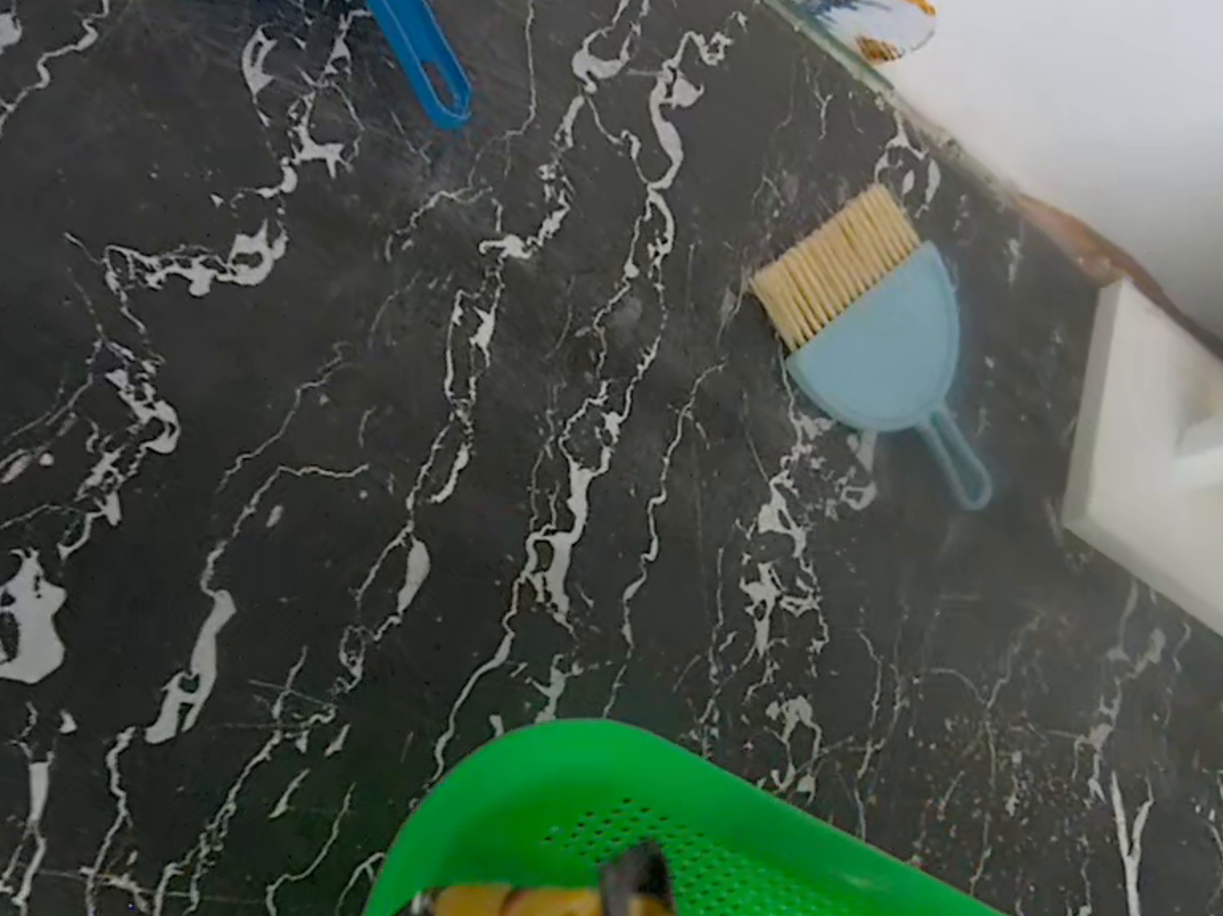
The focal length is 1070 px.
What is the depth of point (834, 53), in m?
0.567
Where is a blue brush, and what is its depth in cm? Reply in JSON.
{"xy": [859, 298], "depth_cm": 52.6}
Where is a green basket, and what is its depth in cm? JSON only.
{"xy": [807, 915], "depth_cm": 37.2}
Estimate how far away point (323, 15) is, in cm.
42.6
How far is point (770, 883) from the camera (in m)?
0.359
